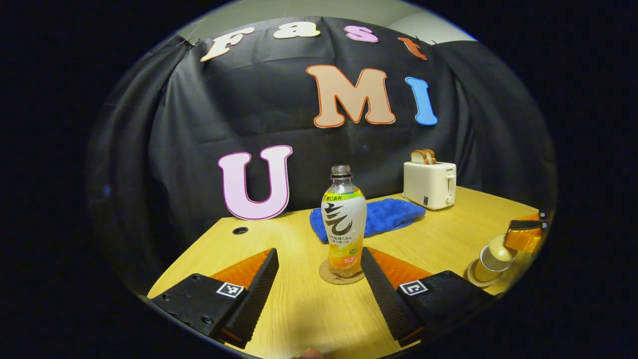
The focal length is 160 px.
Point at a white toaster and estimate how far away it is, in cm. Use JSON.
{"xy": [428, 178], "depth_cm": 39.8}
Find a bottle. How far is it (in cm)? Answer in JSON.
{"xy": [344, 207], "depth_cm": 17.1}
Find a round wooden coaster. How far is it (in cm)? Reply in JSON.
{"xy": [326, 274], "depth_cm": 22.0}
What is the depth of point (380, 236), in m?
0.328
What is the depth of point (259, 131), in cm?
49.5
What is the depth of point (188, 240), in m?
0.508
